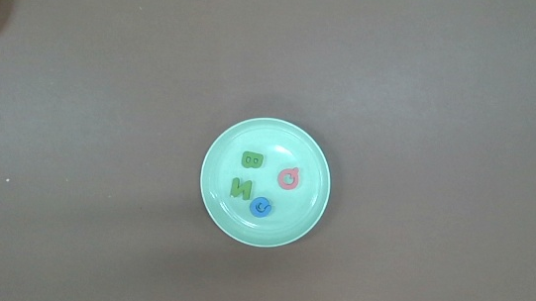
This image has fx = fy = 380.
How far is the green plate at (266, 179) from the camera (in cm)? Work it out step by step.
True span ≈ 19.8 cm
Opposite edges: (265, 118), (265, 247)
Span in the image = 247 − 118 = 129 px
Distance from the camera = focal length × true span / span in the image = 380 × 19.8 / 129 = 58.3 cm
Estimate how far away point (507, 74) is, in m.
0.575
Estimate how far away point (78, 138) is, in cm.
60.8
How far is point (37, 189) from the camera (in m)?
0.621
